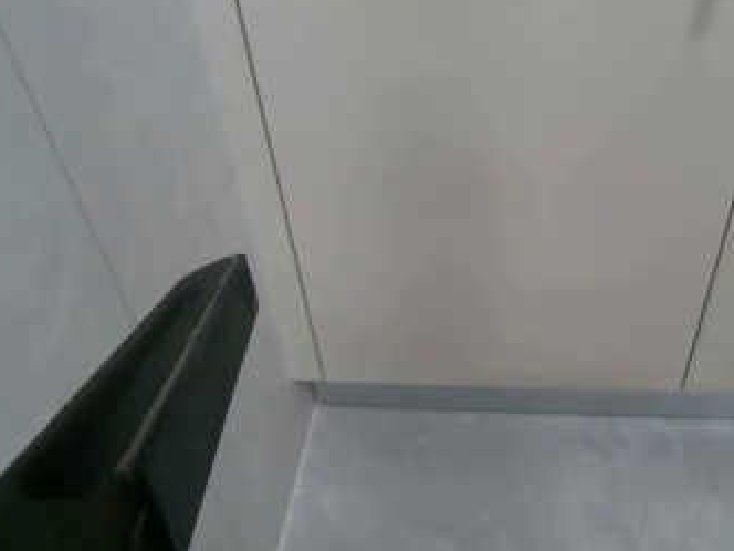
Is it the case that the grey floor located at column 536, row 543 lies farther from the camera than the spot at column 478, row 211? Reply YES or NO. YES
